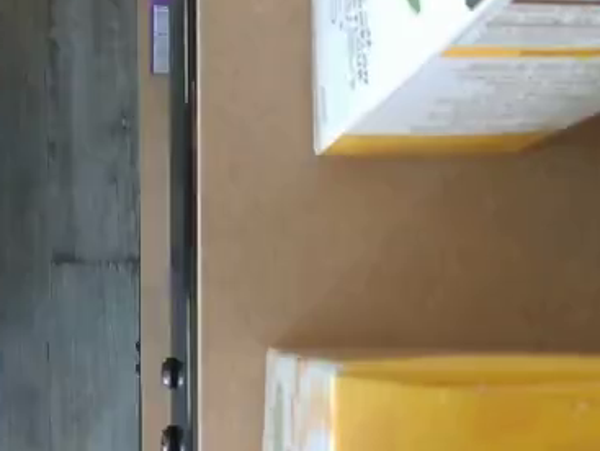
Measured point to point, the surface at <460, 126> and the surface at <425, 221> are 0.040 metres apart.
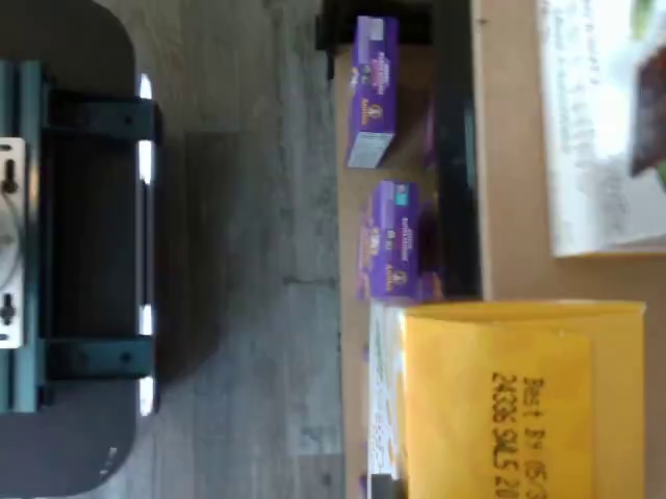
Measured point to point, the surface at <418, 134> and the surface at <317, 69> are 0.210 metres apart.
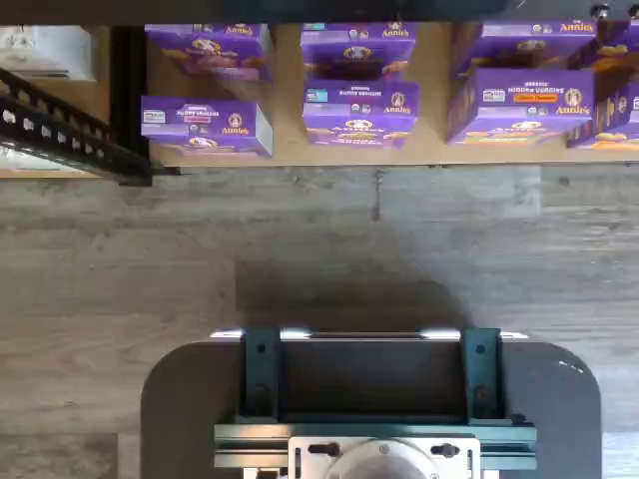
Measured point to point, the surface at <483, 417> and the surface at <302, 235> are 0.473 metres apart.
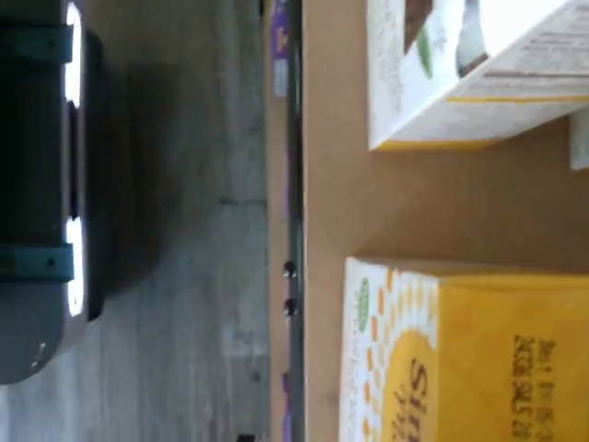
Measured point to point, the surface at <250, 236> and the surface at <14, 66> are 0.467 metres apart.
